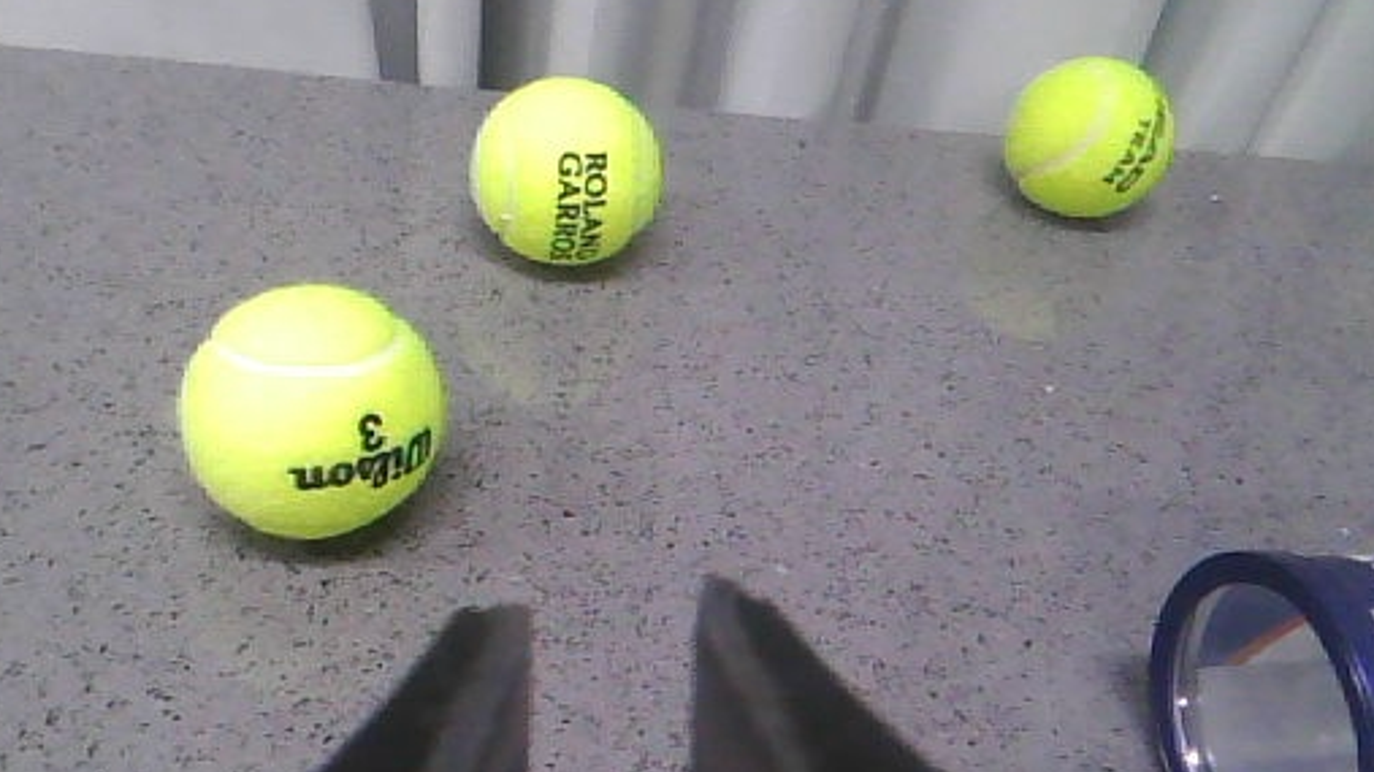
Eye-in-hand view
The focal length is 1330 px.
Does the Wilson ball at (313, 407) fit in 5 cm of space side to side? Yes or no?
No
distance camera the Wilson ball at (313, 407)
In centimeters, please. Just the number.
32.8
